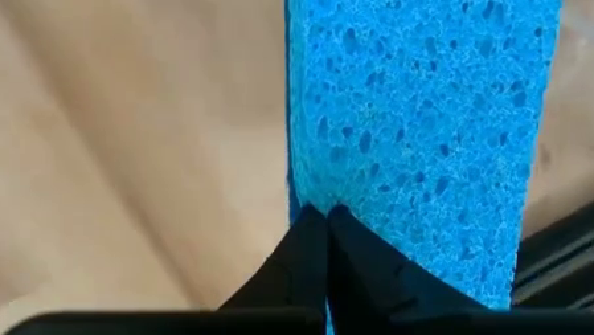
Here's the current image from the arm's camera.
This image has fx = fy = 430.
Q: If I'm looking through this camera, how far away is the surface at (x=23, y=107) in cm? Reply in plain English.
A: Estimated at 17.2cm.
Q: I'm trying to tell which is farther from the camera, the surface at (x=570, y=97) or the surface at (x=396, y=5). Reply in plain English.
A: The surface at (x=570, y=97), it's more distant.
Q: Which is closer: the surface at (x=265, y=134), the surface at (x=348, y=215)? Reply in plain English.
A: The surface at (x=348, y=215) is in front.
